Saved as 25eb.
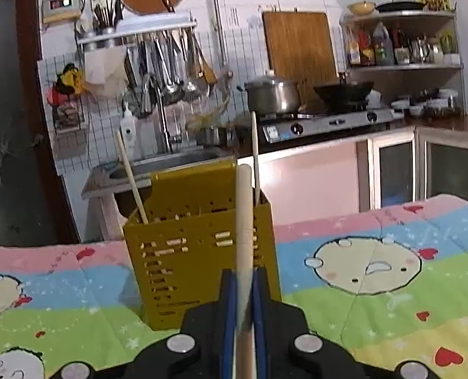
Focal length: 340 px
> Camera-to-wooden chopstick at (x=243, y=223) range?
0.13m, roughly.
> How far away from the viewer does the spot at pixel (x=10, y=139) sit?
1.47m.
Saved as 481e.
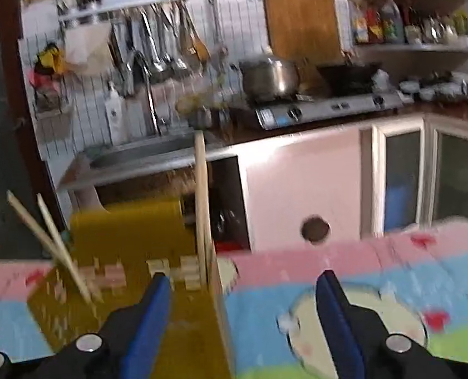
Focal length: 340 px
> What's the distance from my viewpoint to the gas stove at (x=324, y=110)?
The camera is 1.27m from the gas stove at (x=324, y=110).
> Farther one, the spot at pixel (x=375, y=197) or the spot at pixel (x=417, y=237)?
The farther one is the spot at pixel (x=375, y=197).
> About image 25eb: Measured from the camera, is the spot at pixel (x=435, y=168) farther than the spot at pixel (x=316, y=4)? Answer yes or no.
no
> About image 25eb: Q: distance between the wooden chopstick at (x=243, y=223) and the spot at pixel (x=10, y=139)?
About 1.79m apart.
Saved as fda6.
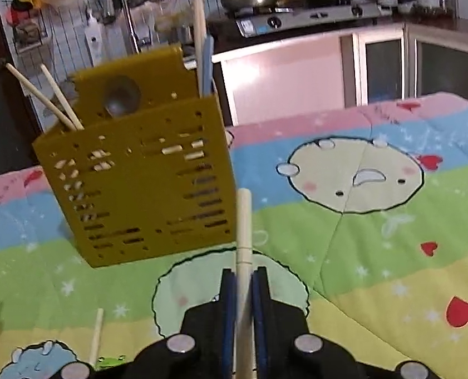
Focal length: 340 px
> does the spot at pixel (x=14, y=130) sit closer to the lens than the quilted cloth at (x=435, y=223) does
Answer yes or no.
no
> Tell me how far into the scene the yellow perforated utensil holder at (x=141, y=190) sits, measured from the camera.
Close to 0.27m.
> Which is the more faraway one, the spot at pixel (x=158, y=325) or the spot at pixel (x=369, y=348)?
Probably the spot at pixel (x=158, y=325).
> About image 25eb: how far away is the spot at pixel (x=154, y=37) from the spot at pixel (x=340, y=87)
approx 0.94m
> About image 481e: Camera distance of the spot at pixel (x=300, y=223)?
About 1.40m from the camera.
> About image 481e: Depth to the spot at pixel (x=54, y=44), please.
Looks like 1.23m.
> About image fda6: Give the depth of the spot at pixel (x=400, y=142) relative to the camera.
Roughly 0.36m.
